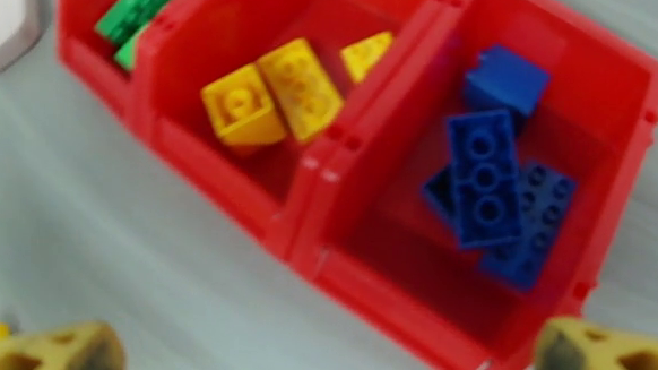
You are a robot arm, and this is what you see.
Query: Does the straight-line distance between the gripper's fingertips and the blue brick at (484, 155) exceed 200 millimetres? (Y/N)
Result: N
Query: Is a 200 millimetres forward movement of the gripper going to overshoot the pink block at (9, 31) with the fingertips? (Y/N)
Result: N
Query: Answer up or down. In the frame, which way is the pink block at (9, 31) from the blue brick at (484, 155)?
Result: Up
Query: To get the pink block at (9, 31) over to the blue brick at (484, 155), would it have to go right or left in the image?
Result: Right
